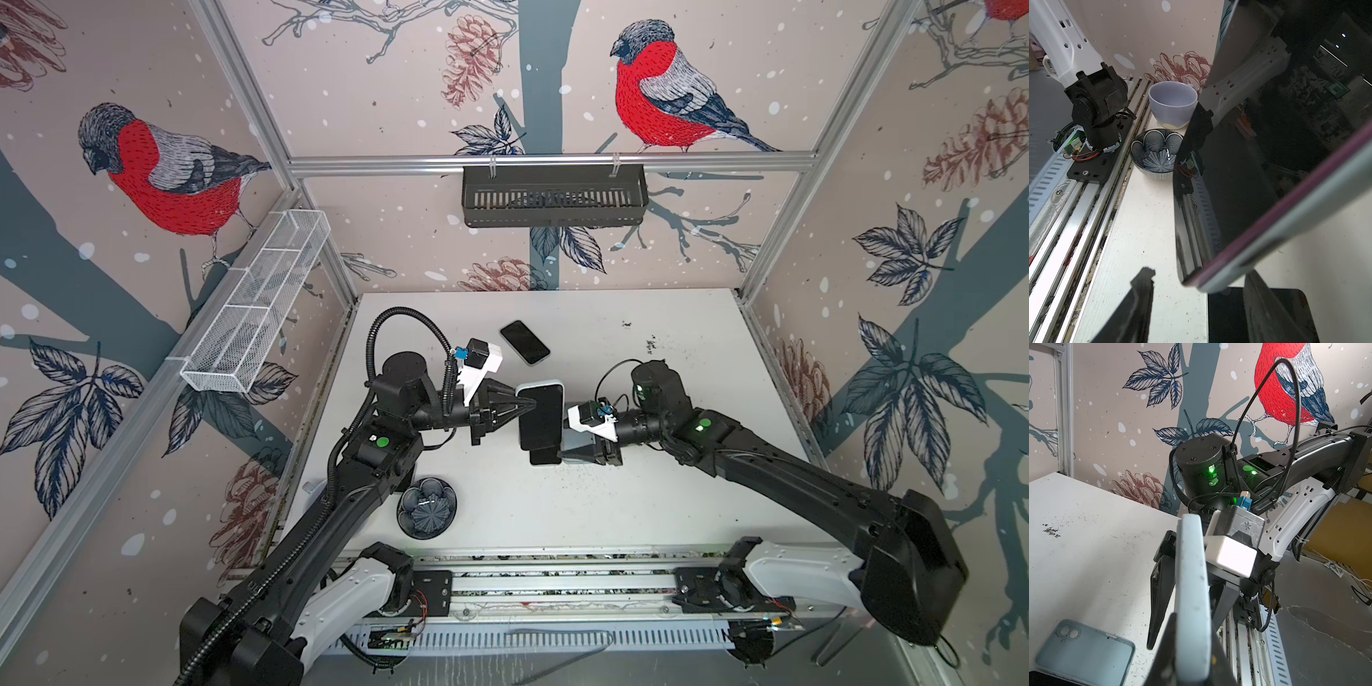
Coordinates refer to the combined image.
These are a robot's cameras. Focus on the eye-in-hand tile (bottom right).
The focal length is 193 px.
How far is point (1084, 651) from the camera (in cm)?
33.9
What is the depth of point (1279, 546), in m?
0.455
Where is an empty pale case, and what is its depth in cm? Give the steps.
Position in the image: (1085, 651)
Edges: (1045, 642), (1128, 670)
Apparent size = √((1128 − 1045)² + (670 − 642)²) = 88 px
Actual size ≈ 15.1 cm
Distance = focal length × actual size ÷ apparent size = 193 × 15.1 ÷ 88 = 33.1 cm
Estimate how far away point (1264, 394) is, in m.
0.591
